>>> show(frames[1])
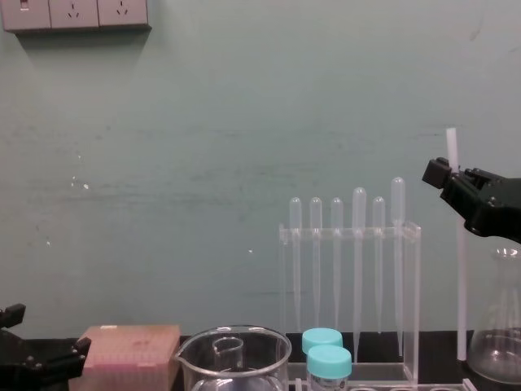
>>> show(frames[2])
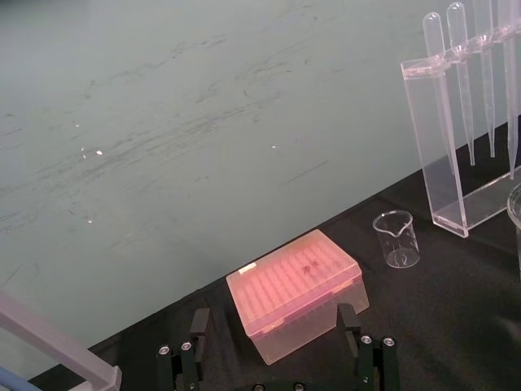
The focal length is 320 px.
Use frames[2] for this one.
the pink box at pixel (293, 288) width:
0.115 m
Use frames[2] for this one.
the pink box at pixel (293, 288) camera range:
0.297 m
